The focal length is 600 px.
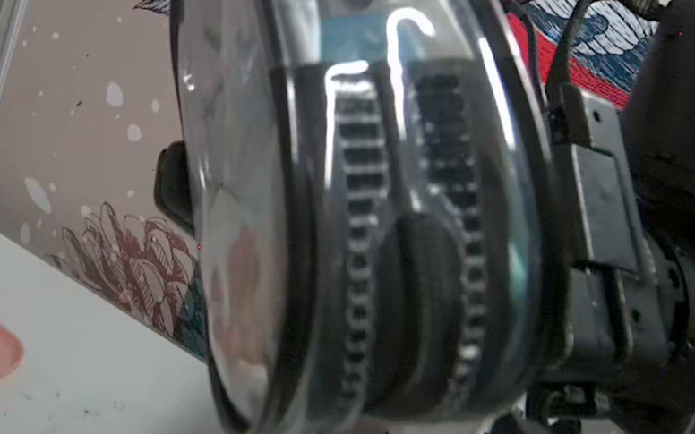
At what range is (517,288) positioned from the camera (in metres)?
0.096

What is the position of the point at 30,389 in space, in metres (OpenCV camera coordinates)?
(-0.313, 0.162, 0.577)

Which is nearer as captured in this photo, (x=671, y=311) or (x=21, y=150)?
(x=671, y=311)

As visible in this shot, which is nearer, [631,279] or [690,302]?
[631,279]

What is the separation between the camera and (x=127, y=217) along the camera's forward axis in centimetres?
84.8

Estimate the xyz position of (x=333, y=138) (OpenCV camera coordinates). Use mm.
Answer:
(-2, -10, 85)

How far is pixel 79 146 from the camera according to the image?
0.842m

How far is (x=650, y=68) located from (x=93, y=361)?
61.6cm

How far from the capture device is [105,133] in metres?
0.830

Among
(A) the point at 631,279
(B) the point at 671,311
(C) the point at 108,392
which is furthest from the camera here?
(C) the point at 108,392

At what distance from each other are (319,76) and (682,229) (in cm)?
17.6

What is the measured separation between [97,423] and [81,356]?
0.098 m

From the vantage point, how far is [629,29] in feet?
2.326

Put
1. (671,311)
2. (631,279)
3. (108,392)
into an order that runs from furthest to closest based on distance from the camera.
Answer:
(108,392), (671,311), (631,279)

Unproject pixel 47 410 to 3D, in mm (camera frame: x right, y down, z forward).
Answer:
(-290, 175, 568)

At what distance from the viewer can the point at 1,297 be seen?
2.217 ft

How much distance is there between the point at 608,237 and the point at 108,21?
0.801 m

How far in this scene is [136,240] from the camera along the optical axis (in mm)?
851

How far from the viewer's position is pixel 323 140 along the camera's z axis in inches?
3.32

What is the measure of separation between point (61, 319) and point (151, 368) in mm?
123

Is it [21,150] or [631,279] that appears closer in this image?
[631,279]

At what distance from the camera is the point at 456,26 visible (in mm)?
93

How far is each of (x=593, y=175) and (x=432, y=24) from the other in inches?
3.25
